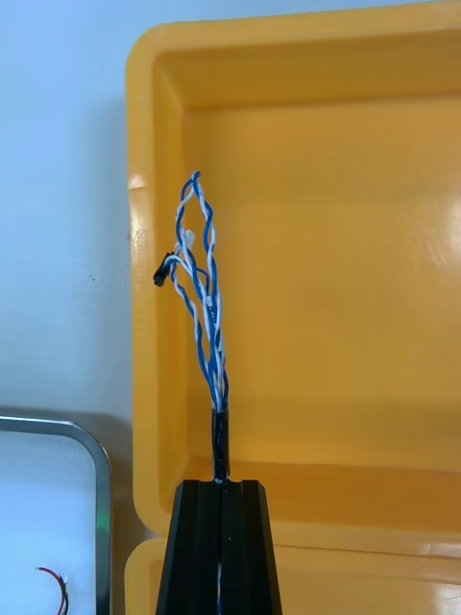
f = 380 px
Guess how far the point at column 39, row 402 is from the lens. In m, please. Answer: Its depth is about 0.310 meters.
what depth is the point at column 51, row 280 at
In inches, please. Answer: It's about 11.9 inches away.
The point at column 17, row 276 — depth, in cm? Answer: 30.6 centimeters, roughly.
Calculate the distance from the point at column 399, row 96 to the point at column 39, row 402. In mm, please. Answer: 357 millimeters
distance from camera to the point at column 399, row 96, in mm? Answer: Estimated at 261 millimeters.
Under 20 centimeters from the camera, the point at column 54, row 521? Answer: no
